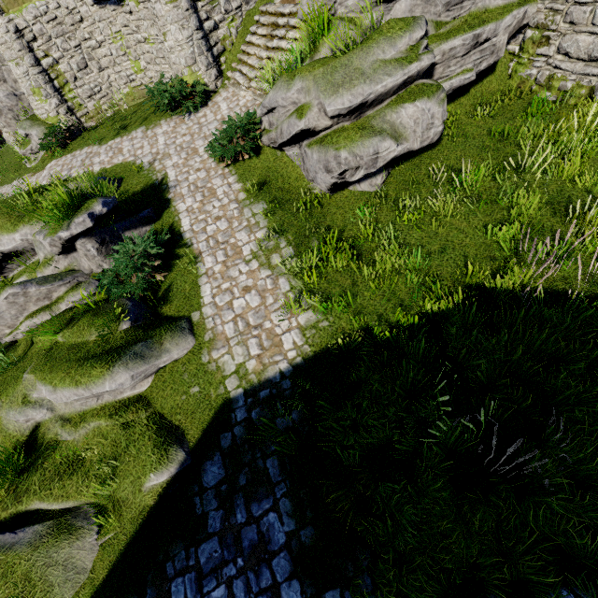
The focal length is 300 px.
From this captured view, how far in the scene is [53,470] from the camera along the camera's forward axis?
5.35m

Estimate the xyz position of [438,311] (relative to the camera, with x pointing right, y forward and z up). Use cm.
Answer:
(243, 520, -22)

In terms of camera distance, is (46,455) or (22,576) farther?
(46,455)

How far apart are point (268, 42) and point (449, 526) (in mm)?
14167

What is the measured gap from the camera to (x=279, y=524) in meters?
4.20

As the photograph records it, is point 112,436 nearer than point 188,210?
Yes

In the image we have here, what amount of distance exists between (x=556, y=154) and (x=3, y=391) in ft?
41.9

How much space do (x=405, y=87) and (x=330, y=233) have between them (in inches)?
143

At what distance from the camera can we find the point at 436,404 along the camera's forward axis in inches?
178

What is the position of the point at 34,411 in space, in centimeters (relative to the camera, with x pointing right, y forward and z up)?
(-516, 583, -219)

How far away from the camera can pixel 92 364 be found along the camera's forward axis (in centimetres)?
547

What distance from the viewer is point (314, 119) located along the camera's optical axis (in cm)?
692

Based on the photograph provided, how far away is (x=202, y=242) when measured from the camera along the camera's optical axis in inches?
312

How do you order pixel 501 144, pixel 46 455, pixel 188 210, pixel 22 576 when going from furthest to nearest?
1. pixel 188 210
2. pixel 501 144
3. pixel 46 455
4. pixel 22 576

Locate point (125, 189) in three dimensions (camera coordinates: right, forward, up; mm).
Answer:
(-5987, 10328, 3792)

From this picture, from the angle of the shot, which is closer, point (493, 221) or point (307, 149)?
point (493, 221)

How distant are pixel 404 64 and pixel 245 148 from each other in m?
4.68

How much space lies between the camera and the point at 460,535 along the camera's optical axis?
3.41 m

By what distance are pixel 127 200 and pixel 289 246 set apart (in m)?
6.16

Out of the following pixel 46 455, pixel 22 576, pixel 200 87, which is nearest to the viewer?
pixel 22 576

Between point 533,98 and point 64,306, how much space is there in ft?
43.0

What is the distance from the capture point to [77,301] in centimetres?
701

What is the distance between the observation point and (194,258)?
7.68m
